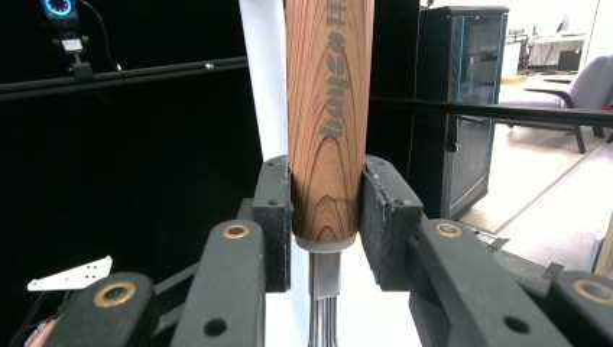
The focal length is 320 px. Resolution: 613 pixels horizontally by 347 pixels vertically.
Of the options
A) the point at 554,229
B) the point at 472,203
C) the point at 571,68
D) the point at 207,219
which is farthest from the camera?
the point at 571,68

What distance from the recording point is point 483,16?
149.9 centimetres

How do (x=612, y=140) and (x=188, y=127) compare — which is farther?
(x=612, y=140)

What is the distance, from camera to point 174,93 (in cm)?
108.1

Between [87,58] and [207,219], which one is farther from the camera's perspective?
[207,219]

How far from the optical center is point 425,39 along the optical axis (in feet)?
4.540

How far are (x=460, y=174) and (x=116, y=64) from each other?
5.809 feet

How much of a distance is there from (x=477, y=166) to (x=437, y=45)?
3.270ft

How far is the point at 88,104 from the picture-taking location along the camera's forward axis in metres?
0.941

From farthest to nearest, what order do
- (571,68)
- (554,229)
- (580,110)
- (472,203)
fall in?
(571,68) > (472,203) > (554,229) > (580,110)

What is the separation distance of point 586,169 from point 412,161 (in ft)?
5.778

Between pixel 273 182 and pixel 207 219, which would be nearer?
pixel 273 182

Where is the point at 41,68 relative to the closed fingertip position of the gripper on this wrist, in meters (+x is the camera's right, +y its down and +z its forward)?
(-0.729, -0.291, 0.736)

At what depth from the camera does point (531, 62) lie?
4.638 metres

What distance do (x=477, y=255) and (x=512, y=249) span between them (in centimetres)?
194.1

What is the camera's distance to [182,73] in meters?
1.021

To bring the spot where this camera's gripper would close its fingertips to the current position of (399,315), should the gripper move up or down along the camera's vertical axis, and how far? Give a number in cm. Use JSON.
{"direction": "down", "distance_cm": 20.2}

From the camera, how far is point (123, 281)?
2.35 inches

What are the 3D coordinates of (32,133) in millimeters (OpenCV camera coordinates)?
(-767, -110, 875)

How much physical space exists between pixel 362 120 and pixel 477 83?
6.120 ft

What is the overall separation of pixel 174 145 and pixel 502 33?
5.952ft

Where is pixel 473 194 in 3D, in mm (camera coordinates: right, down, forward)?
(1112, 142, 2078)

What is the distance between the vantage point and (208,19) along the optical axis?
3.567ft

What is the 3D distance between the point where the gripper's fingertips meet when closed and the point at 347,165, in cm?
2.3

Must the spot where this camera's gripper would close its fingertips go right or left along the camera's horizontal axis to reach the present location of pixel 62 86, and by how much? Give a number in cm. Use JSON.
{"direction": "left", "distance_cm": 67.0}

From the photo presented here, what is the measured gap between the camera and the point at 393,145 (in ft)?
5.248

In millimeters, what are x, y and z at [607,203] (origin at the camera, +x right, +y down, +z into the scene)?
(1868, 186, 1933)
